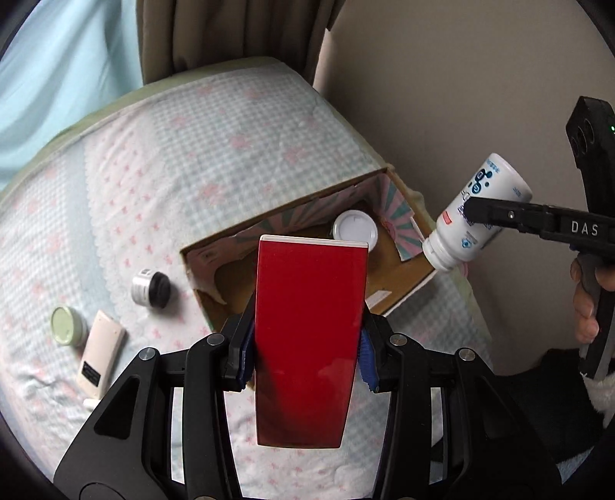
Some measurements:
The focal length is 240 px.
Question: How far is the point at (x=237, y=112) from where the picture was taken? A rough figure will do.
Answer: Around 44 cm

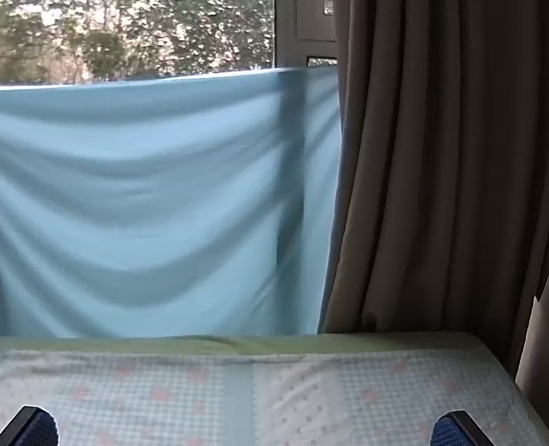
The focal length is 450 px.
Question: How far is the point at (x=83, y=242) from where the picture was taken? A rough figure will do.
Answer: Around 118 cm

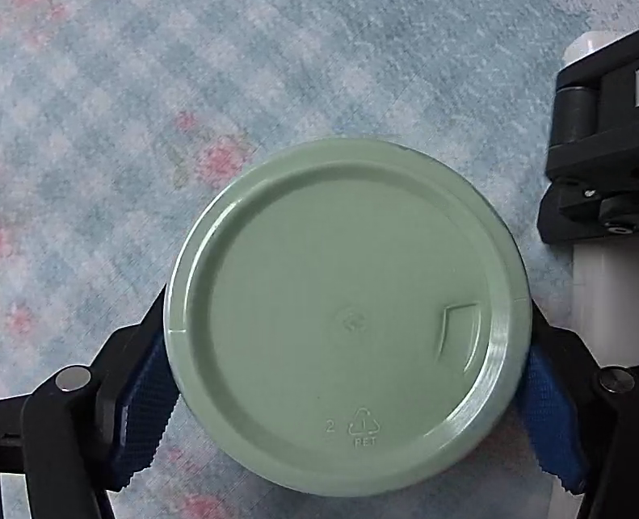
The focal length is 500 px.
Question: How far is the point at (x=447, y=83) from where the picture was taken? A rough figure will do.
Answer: Around 14 cm

